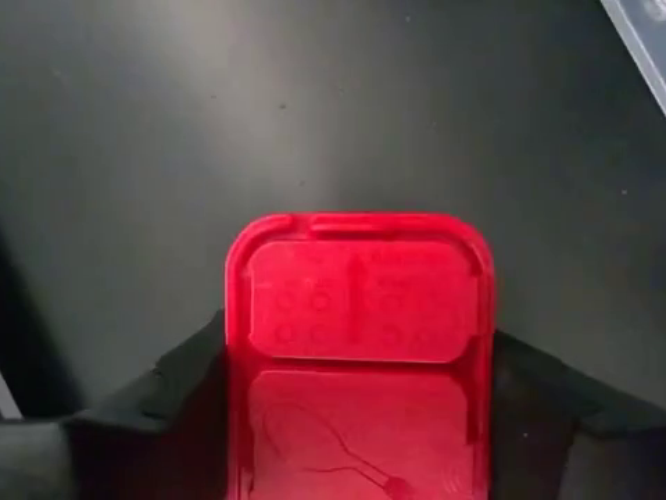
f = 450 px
**Find the depth of the glossy red plastic spice box located at (357, 346).
[a] 37 mm
[b] 77 mm
[c] 164 mm**
[b]

**What's the camera depth reading for point (641, 374)?
[a] 67 mm
[b] 101 mm
[c] 151 mm
[d] 45 mm**
[c]

**How much distance separates the camera from point (226, 102)?
[a] 244 mm
[b] 156 mm**
[b]

**How far away does point (330, 472) sit from the point where this was shot?
[a] 78 mm
[b] 34 mm
[c] 52 mm**
[a]

**How far does point (570, 243) lie from the point of view of this shot?
[a] 151 mm
[b] 277 mm**
[a]

**At what distance from the camera does point (131, 406) appear?
[a] 59 mm
[b] 34 mm**
[a]

